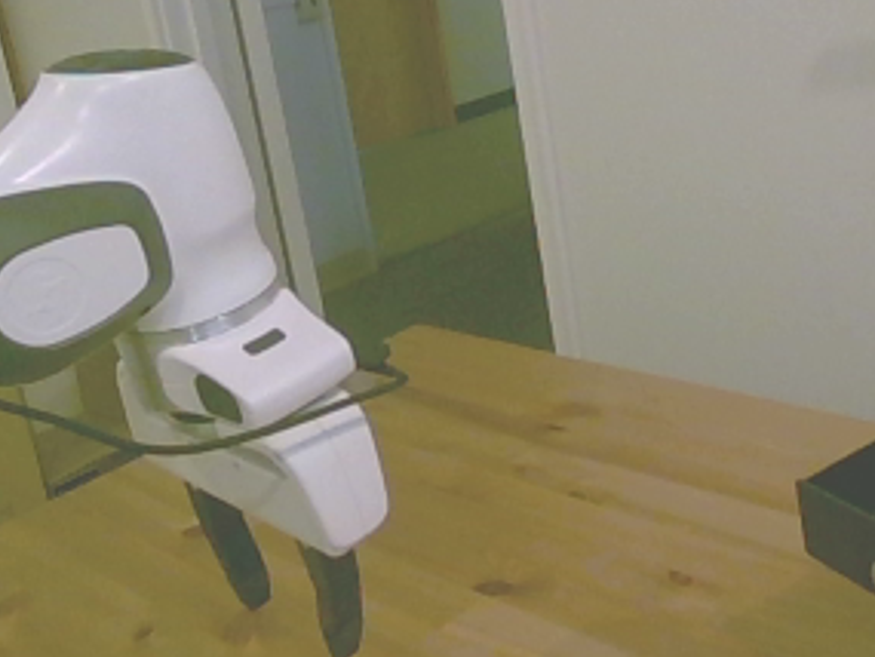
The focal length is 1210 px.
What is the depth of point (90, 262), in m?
0.532
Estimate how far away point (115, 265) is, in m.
0.540
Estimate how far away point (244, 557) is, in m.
0.725
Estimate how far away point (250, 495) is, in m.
0.645
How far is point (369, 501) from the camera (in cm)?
61.1
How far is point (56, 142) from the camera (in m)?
0.544
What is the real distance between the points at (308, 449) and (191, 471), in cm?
13.7
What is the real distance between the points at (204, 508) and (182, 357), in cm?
16.1
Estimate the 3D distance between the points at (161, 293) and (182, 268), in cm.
2.4
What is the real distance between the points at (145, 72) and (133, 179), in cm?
5.1
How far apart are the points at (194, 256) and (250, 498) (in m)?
0.145
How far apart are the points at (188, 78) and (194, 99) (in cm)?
1.1
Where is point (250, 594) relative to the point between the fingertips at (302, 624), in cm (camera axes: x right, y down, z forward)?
-3.6, -1.2, 1.9
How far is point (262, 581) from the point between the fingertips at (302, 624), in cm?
4.2
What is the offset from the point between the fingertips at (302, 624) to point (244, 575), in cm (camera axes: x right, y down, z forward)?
-3.8, -2.4, 1.4
